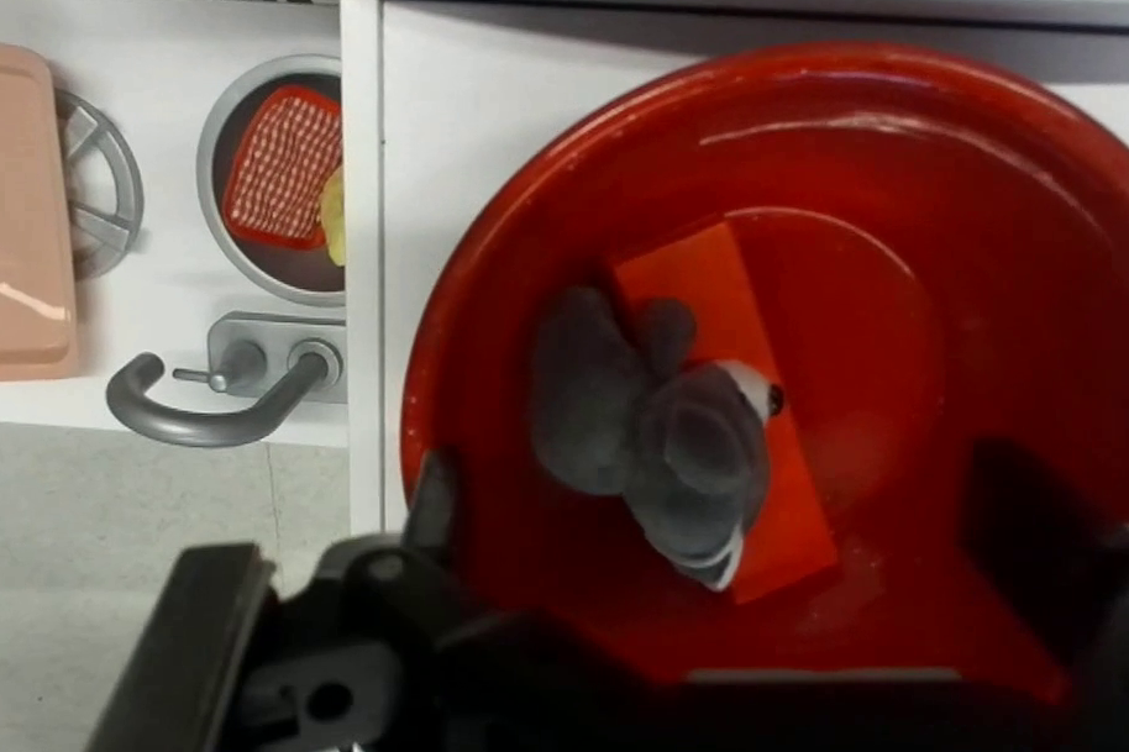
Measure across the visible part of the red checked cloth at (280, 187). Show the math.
Real size ≈ 10.6 cm
Edge pixels: (269, 244), (301, 88)
Size in pixels = sqrt((301 - 269)^2 + (244 - 88)^2) = 159 px
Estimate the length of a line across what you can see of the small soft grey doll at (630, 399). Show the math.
Real size ≈ 6.2 cm
Edge pixels: (538, 331), (764, 497)
Size in pixels = sqrt((764 - 538)^2 + (497 - 331)^2) = 280 px
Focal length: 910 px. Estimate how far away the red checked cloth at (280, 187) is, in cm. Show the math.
Distance = focal length * real size / size in pixels = 910 * 10.6 / 159 = 60.7 cm
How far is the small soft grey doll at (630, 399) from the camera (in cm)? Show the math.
Distance = focal length * real size / size in pixels = 910 * 6.2 / 280 = 20.1 cm
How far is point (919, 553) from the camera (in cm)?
22.4
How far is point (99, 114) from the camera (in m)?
0.592
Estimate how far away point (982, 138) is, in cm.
17.0
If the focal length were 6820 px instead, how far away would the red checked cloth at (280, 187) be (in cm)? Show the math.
Distance = focal length * real size / size in pixels = 6820 * 10.6 / 159 = 454.7 cm
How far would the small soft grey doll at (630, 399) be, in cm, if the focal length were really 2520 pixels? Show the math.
Distance = focal length * real size / size in pixels = 2520 * 6.2 / 280 = 55.8 cm
